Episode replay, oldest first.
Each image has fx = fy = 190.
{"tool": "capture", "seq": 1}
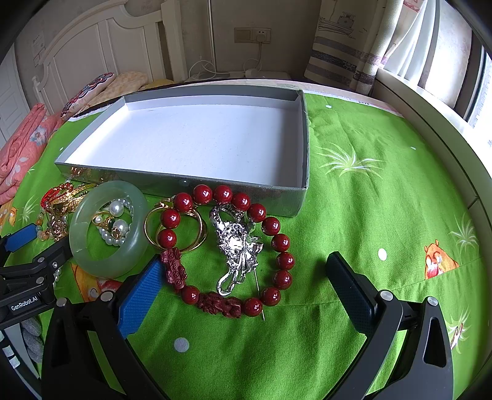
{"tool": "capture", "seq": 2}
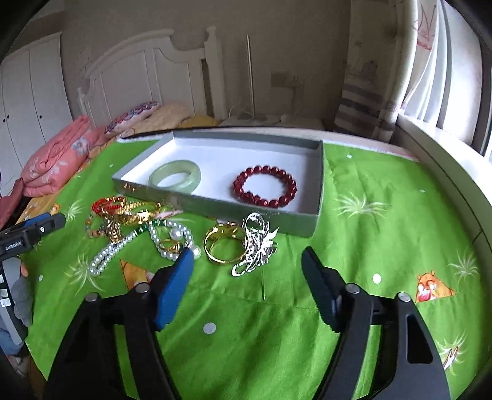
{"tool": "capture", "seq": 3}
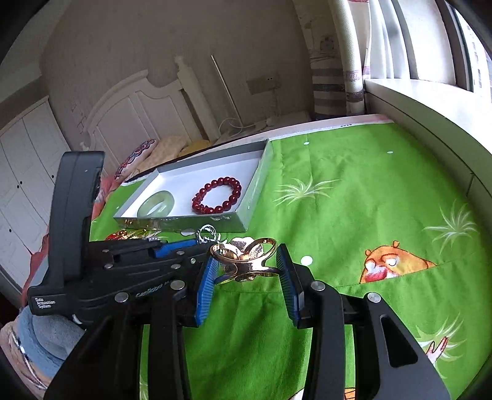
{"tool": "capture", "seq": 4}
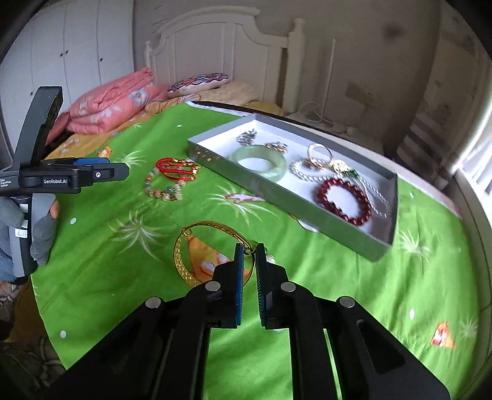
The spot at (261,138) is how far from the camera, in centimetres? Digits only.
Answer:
33.3
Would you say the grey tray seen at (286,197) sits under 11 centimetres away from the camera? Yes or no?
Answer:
No.
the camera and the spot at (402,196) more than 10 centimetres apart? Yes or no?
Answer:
Yes.
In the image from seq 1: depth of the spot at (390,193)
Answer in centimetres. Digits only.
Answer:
14.3
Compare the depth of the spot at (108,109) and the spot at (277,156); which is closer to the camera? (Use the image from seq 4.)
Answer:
spot at (277,156)
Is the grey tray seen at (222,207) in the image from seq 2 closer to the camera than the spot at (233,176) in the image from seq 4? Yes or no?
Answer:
Yes.
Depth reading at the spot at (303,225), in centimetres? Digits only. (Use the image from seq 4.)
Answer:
19.7
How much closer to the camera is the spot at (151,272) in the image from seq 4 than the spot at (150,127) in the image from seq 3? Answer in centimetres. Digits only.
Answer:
98.7
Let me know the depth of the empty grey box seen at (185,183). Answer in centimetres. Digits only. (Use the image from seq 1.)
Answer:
11.9
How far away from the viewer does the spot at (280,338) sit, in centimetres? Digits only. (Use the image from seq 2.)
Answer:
10.9
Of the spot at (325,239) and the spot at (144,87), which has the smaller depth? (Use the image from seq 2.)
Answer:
spot at (325,239)
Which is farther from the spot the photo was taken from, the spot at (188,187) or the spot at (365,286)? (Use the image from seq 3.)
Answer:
spot at (188,187)
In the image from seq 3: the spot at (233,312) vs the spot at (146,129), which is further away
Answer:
spot at (146,129)
